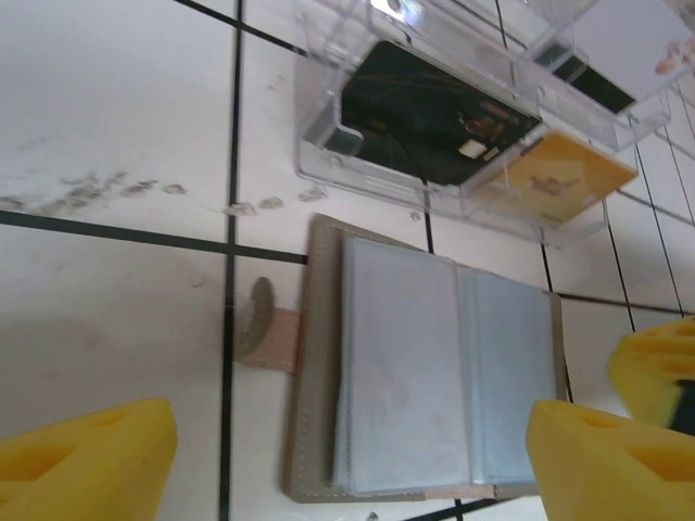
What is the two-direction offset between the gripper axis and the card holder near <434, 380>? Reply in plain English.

Move 3.5 cm right and 4.9 cm down.

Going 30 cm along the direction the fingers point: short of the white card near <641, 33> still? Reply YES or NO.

NO

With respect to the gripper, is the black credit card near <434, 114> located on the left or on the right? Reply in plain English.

right

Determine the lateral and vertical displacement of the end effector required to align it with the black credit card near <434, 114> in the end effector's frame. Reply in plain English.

It's 3.4 cm right and 4.9 cm up.

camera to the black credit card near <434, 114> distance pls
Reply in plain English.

I'd say 17.5 cm.

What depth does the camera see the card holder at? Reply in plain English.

Roughly 17.5 cm from the viewpoint.

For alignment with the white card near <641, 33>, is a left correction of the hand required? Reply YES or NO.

NO

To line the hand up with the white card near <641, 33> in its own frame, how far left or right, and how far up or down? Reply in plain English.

Shift 13.8 cm right and 8.0 cm up.

